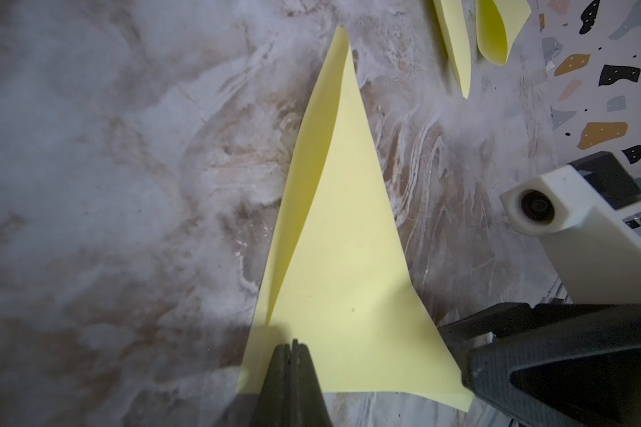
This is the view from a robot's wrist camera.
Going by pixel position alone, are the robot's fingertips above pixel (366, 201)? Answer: no
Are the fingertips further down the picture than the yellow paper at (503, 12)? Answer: yes
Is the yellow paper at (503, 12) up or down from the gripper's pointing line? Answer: up
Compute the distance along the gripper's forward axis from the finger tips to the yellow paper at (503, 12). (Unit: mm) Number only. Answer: 228
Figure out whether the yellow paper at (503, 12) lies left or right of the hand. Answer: right
